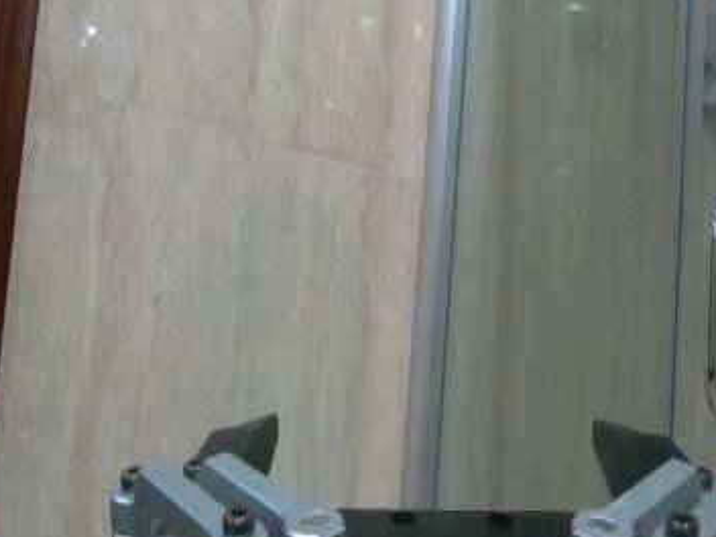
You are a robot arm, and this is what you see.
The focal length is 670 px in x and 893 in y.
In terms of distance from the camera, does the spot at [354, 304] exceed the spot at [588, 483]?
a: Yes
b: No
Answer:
a: Yes
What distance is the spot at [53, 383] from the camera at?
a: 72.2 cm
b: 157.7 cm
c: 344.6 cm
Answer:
a: 72.2 cm
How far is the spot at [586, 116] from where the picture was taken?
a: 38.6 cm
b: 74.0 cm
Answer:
b: 74.0 cm
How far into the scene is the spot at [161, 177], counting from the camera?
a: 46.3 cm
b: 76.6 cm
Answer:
b: 76.6 cm
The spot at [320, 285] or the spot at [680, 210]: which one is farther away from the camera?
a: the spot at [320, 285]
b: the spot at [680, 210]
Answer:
a: the spot at [320, 285]
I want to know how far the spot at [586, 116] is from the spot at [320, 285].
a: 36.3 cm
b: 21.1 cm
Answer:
a: 36.3 cm
